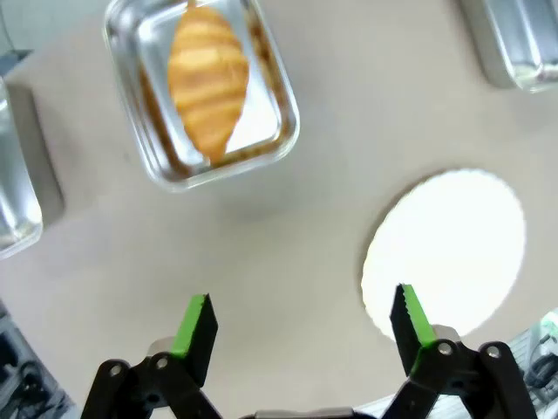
Now determine: the spot at pixel (116, 366) or the spot at pixel (219, 20), which is farther from the camera?
A. the spot at pixel (219, 20)
B. the spot at pixel (116, 366)
Answer: A
depth check: the spot at pixel (147, 394) vs the spot at pixel (176, 242), which is farther
A. the spot at pixel (176, 242)
B. the spot at pixel (147, 394)
Answer: A
Is distance camera to the spot at pixel (424, 234) smaller than 0.7 meters?
A. No
B. Yes
Answer: B
